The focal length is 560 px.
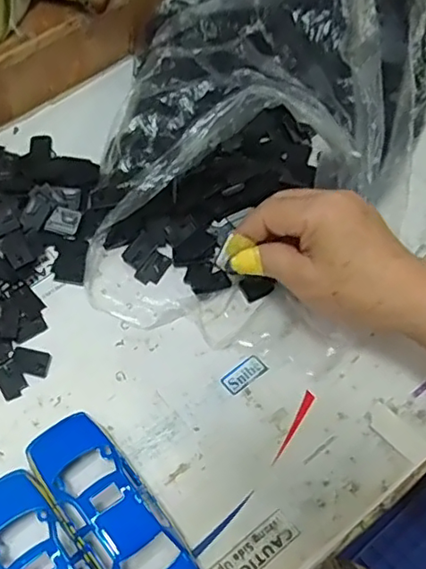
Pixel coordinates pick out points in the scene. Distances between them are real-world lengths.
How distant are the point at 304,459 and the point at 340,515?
41 mm

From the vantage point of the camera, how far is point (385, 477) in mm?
376

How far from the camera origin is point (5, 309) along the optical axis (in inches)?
15.27

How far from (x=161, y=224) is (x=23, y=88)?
17.8 centimetres

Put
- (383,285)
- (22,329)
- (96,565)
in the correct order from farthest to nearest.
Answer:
(22,329), (383,285), (96,565)

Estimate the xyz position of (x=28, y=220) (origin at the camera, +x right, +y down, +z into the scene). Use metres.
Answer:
(-0.143, -0.047, 0.424)

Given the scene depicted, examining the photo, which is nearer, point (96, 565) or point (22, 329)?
point (96, 565)

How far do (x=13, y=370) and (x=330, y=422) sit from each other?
222 millimetres

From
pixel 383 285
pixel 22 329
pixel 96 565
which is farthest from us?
pixel 22 329

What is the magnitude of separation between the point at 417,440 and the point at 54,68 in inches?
16.29

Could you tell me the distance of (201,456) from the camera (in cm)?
36.4

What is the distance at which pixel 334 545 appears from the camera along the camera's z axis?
0.349 m

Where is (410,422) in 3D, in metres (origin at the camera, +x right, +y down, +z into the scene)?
(0.129, 0.097, 0.399)

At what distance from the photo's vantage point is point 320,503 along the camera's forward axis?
0.360 m

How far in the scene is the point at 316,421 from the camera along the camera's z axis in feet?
1.283

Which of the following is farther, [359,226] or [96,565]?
[359,226]

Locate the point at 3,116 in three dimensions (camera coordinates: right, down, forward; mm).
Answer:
(-184, -142, 488)

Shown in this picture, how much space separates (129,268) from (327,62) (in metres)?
0.206

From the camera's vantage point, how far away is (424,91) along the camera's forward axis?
0.522 metres

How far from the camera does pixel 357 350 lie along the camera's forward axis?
0.420 meters

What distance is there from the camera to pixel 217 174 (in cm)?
46.0

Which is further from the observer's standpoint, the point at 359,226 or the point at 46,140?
the point at 46,140

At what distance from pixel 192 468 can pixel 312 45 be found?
32.0cm
